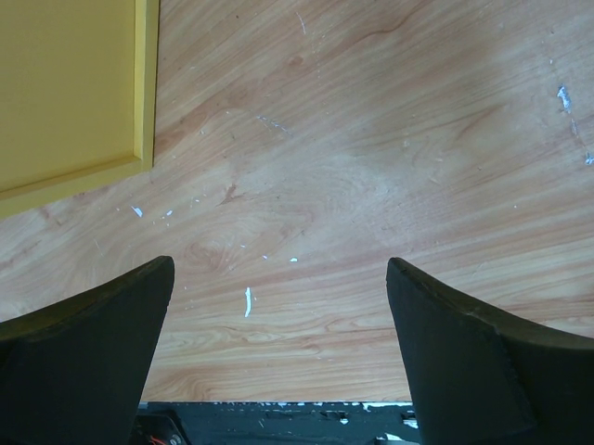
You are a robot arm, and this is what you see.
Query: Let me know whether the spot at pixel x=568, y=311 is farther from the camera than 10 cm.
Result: Yes.
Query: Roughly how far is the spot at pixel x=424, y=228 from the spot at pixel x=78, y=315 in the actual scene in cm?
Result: 19.3 cm.
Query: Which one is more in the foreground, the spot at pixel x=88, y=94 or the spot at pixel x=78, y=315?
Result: The spot at pixel x=78, y=315.
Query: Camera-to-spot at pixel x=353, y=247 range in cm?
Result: 25.2 cm.
